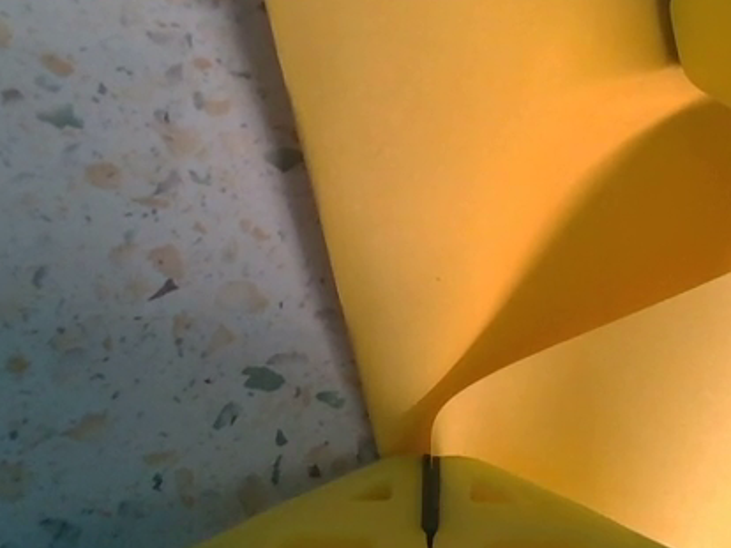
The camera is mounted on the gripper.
The 3D distance between pixel 403,69 and the folded paper seen at 459,137 comes to 1.1 centimeters.
In camera coordinates, pixel 685,437 has a depth of 10.9 centimeters.
Measured from the camera, the folded paper seen at 459,137 is 8.5 centimeters away.
As far as I can tell, pixel 203,289 is 8.0 centimeters from the camera.
The photo places pixel 403,69 at a depth of 8.1 centimeters.
Relative to pixel 52,375, pixel 511,359 is further back by 2.0 centimeters.
